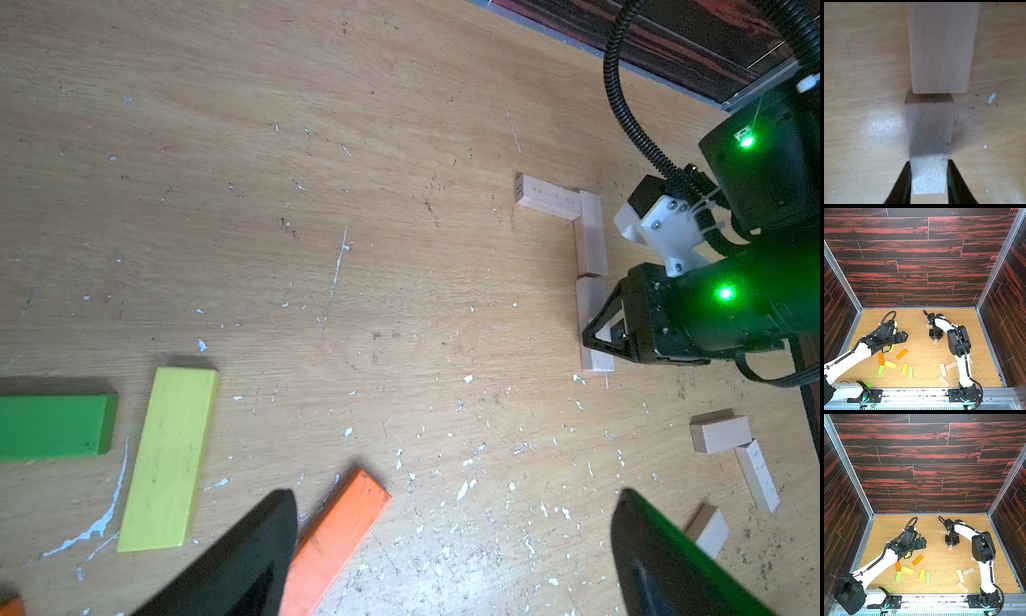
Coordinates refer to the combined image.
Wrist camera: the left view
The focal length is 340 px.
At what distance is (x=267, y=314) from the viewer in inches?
9.89

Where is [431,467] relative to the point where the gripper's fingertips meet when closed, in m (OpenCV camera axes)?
(0.007, 0.063, 0.169)

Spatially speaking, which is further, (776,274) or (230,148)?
(230,148)

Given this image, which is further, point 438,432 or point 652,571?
point 438,432

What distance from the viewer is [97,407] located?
203mm

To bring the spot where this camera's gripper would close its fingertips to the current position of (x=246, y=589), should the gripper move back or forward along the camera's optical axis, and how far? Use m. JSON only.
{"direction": "back", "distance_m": 0.017}

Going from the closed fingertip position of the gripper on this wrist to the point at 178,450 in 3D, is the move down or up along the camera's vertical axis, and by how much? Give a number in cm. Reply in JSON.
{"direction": "down", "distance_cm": 2.4}

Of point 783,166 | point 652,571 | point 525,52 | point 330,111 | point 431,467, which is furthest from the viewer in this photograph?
point 525,52

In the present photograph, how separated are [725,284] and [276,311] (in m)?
0.29

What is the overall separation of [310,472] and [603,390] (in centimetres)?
28.2

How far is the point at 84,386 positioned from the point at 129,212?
0.10 meters

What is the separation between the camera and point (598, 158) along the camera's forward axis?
40.6 centimetres

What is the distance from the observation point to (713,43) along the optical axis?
468 millimetres

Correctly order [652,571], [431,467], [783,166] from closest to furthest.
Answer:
[652,571] → [783,166] → [431,467]

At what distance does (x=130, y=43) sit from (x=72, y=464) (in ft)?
0.84

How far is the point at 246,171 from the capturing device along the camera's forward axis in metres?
0.27

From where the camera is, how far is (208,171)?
259mm

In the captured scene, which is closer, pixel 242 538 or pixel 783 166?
pixel 242 538

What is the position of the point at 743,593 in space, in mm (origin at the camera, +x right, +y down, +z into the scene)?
(62, 49, 56)

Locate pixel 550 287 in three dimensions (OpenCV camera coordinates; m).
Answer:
(0.145, -0.019, 0.339)

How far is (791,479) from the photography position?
407 millimetres

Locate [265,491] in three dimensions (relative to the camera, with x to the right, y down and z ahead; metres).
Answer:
(-0.090, 0.109, 0.229)

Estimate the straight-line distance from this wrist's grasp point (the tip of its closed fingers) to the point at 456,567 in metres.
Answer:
0.21

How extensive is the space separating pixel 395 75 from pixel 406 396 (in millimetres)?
277

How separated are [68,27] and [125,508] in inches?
11.17

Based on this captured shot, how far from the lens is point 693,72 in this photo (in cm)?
51.6

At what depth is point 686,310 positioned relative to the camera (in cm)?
21.8
